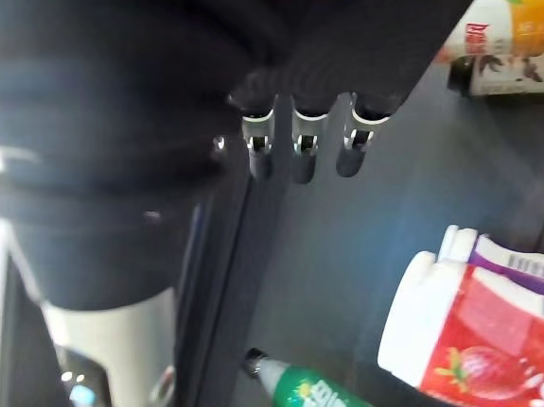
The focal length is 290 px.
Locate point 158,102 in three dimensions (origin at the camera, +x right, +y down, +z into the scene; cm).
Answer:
(-1.9, -1.7, 4.7)

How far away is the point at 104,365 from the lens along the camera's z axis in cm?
6.9

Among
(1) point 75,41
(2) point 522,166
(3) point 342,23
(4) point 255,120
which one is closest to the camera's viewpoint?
(1) point 75,41

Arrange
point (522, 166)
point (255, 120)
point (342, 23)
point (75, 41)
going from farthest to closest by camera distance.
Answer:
point (522, 166), point (255, 120), point (342, 23), point (75, 41)

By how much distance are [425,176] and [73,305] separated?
27.9cm

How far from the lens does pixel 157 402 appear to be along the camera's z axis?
0.267 ft

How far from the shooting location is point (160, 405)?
0.083 m

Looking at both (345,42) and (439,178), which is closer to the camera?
(345,42)

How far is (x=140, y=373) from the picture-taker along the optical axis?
7.4 centimetres

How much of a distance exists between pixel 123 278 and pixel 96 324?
0.049ft

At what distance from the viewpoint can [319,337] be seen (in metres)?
0.302

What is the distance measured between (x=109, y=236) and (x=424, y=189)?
270 mm

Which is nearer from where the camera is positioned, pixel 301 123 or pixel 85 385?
pixel 85 385

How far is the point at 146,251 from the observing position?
0.062 metres

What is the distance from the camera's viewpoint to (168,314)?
0.249 ft

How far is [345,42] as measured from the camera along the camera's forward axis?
66 millimetres

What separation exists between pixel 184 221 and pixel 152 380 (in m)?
0.051

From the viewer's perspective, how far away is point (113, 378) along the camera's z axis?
0.234ft

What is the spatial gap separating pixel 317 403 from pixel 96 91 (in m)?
0.250

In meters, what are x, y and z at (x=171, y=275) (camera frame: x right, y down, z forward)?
(-0.026, 0.018, 0.070)

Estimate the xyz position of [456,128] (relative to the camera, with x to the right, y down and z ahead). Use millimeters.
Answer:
(157, -63, 260)

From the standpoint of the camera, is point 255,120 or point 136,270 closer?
point 136,270

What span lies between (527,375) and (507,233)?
0.134 metres
